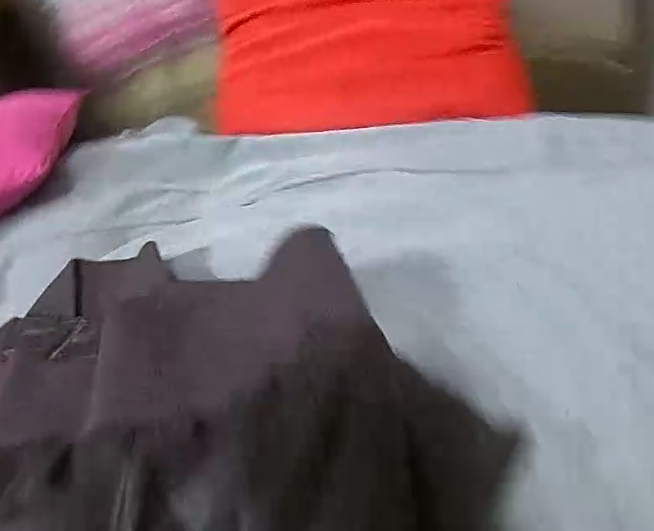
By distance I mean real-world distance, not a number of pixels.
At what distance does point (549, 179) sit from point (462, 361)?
20.3cm

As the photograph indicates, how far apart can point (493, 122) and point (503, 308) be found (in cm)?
26.0

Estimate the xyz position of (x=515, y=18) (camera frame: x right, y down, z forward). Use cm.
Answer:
(26.4, -37.4, 65.4)

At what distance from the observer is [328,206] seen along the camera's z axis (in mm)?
430

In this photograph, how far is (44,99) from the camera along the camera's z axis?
2.078 feet

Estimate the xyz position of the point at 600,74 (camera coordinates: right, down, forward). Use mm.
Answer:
(398, -312, 661)

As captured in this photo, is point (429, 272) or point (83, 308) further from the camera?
point (83, 308)

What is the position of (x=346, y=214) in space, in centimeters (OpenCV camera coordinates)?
(1.6, -4.1, 41.3)

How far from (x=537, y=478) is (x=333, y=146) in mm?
384

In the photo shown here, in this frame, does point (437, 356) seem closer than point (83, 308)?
Yes

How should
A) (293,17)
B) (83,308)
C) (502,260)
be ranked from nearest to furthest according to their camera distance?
(502,260) → (83,308) → (293,17)

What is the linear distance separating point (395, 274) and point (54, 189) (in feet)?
1.316

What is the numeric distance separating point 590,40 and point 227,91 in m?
0.511

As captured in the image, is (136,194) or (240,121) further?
(240,121)

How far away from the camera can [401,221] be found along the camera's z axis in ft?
1.269

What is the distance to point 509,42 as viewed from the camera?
0.537 m

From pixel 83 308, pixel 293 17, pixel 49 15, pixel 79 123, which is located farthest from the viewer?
pixel 79 123

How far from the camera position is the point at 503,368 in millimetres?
254

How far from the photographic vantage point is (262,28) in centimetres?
64.0

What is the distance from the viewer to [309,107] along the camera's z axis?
58.1 centimetres

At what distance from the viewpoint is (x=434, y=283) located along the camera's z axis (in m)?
0.320

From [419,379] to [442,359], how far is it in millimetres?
18

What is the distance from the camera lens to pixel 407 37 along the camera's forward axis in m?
0.555
